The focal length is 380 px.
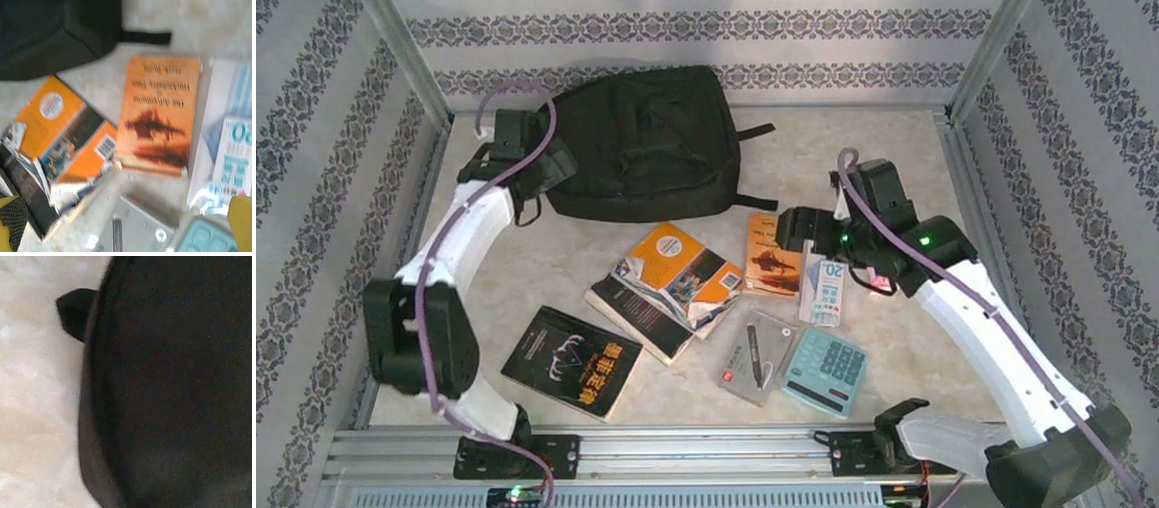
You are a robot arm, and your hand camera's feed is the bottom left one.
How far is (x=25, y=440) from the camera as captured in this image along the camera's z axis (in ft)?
0.84

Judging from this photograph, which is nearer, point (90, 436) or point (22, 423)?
point (90, 436)

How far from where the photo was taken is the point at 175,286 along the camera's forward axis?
0.634 feet

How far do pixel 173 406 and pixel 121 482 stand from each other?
4.2cm

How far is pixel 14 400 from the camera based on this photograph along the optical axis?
0.858ft

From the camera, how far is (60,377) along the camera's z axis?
0.27 m

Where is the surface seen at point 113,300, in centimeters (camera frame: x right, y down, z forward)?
(-0.6, -4.1, 19.3)

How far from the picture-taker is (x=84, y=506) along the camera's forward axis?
25.1 centimetres

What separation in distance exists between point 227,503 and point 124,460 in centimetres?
5.0

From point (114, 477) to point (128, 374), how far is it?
4.9 cm

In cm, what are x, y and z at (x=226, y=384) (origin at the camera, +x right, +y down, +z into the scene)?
(4.7, 0.1, 17.6)

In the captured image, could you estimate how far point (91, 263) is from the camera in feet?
1.01

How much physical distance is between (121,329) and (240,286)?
64mm

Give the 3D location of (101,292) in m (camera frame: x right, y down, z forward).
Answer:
(-0.013, -0.045, 0.193)

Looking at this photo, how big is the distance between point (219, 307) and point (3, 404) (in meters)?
0.16

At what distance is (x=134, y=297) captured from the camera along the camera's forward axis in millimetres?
194

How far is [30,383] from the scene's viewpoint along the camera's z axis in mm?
268

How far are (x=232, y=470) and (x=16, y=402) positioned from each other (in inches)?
6.29

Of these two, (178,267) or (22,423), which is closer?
(178,267)

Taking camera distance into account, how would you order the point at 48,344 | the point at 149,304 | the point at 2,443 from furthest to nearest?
the point at 48,344 → the point at 2,443 → the point at 149,304

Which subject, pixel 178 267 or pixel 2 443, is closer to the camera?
pixel 178 267

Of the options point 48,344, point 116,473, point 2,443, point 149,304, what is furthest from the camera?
point 48,344

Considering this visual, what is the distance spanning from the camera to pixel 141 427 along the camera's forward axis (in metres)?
0.17
